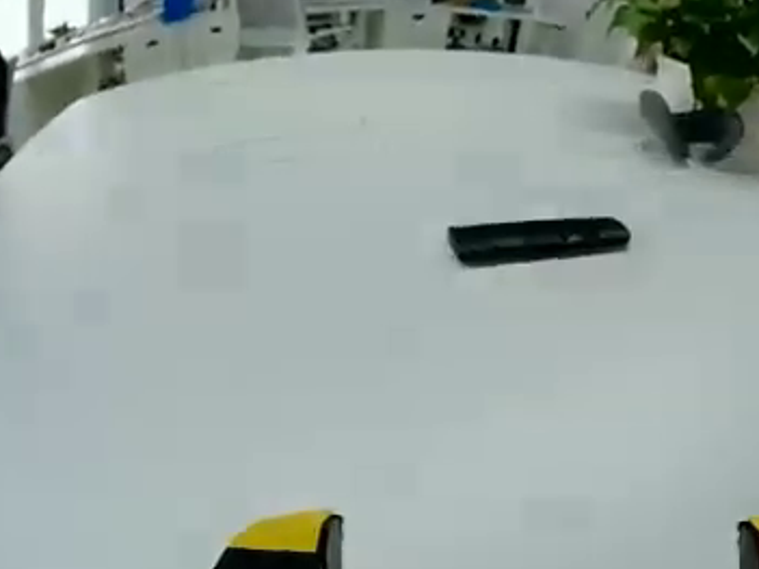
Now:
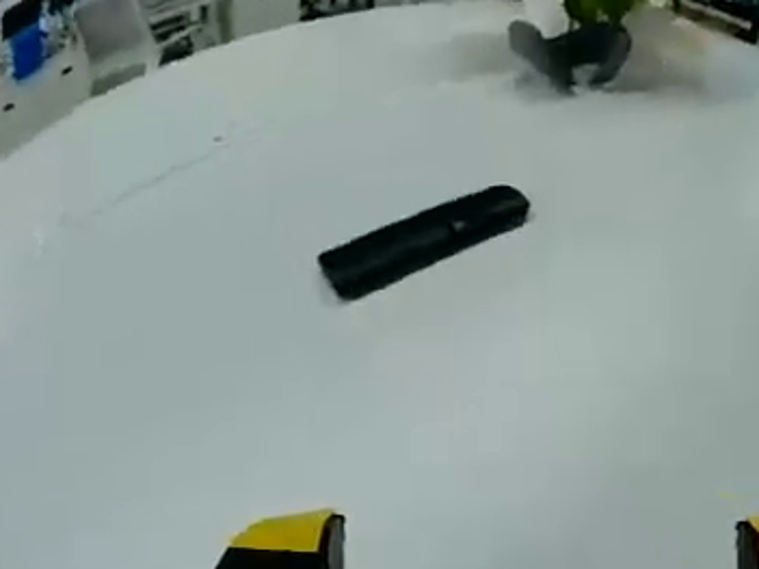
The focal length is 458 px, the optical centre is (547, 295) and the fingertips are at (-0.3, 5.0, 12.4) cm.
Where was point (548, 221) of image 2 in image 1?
[645, 256]
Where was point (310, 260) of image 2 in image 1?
[436, 233]
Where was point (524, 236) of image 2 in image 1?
[622, 262]
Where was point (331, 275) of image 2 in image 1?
[456, 245]
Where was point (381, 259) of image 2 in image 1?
[503, 243]
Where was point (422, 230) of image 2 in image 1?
[539, 232]
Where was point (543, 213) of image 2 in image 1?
[642, 248]
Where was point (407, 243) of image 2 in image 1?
[525, 238]
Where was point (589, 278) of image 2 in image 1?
[668, 304]
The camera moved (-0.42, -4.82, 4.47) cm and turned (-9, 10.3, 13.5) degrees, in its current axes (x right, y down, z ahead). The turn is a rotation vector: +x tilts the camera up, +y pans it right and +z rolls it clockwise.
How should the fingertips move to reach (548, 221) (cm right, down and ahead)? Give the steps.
Same point in image 1: (645, 256)
Lens distortion: small
With the camera's turn undone = (645, 256) rotated by (9, -10.3, -13.5) degrees = (543, 171)
Parallax in y = 171 - 221 = -50 px
Pixels from centre = 171 - 295 = -124 px
Depth = (focal length · move down - pixels from centre · move ahead) / parallax = (458 · (-4.82) - (-124) · 4.47) / (-50) = (-2207.56 - (-554.28)) / (-50) = -1653.28 / (-50) = 33.1 cm
Right of the camera = (x - centre x) · depth / focal length = (548 - 547) · 33.1 / 458 = 0.1 cm
Down from the camera = (y - centre y) · depth / focal length = (221 - 295) · 33.1 / 458 = -5.3 cm
Offset = (right, down, depth) - fingertips = (0.1, -5.3, 33.1) - (-0.3, 5.0, 12.4) = (0.4, -10.3, 20.7) cm
Would closing now pinch that exact spot? no
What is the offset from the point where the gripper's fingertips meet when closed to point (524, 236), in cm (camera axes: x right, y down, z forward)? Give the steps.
Same point in image 1: (622, 262)
Lens distortion: small
With the camera's turn undone = (622, 262) rotated by (9, -10.3, -13.5) degrees = (522, 182)
Parallax in y = 182 - 236 = -54 px
Pixels from centre = 182 - 295 = -113 px
Depth = (focal length · move down - pixels from centre · move ahead) / parallax = (458 · (-4.82) - (-113) · 4.47) / (-54) = (-2207.56 - (-505.11)) / (-54) = -1702.45 / (-54) = 31.5 cm
Right of the camera = (x - centre x) · depth / focal length = (524 - 547) · 31.5 / 458 = -1.6 cm
Down from the camera = (y - centre y) · depth / focal length = (236 - 295) · 31.5 / 458 = -4.1 cm
Offset = (right, down, depth) - fingertips = (-1.6, -4.1, 31.5) - (-0.3, 5.0, 12.4) = (-1.3, -9.1, 19.1) cm
Would closing now pinch that exact spot? no
